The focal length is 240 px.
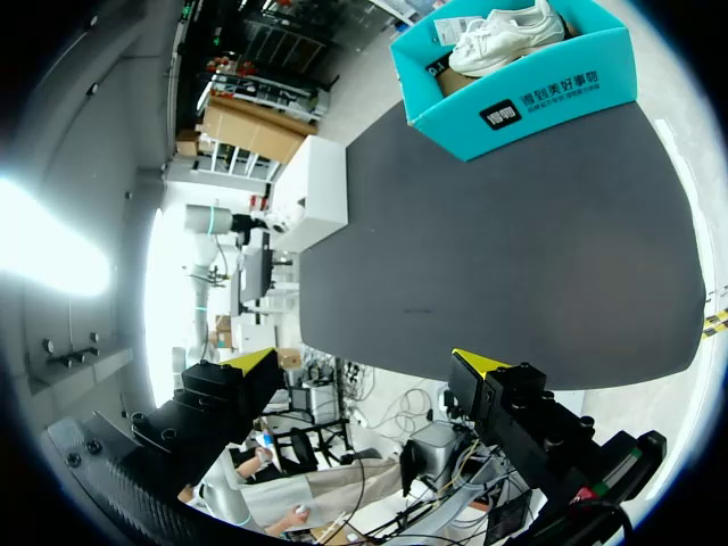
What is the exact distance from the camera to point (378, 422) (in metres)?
1.64

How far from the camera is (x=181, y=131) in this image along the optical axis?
307.7 cm

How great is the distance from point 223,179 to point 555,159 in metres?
5.52

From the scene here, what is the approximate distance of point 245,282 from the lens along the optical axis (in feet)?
7.36

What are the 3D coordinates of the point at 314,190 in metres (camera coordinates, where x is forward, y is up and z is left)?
(0.664, 0.226, 0.150)

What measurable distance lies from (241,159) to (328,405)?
16.076ft

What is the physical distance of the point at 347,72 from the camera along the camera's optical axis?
257.8 centimetres

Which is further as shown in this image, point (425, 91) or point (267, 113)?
point (267, 113)

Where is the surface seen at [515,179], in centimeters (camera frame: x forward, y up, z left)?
(32.3, 14.8, -24.8)

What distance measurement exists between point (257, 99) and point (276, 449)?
4.01 m

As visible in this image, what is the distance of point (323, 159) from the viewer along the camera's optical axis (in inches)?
27.65

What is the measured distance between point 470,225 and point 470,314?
0.513ft

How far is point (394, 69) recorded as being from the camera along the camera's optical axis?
177.7 cm

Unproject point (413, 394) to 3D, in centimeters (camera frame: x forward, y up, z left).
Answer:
(139.7, -81.8, -30.8)

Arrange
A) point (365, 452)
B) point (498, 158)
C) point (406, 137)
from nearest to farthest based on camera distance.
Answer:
point (498, 158), point (406, 137), point (365, 452)

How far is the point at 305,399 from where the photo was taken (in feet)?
6.08

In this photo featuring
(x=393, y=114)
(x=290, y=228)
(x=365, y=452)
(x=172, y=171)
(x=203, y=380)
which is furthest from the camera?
(x=172, y=171)

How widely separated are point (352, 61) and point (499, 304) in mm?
3724

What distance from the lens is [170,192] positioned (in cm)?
360.7

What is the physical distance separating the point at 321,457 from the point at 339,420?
36.27 inches

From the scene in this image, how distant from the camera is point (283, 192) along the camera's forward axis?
834mm

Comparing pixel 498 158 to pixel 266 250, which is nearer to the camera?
pixel 498 158

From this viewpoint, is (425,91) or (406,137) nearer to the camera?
(425,91)
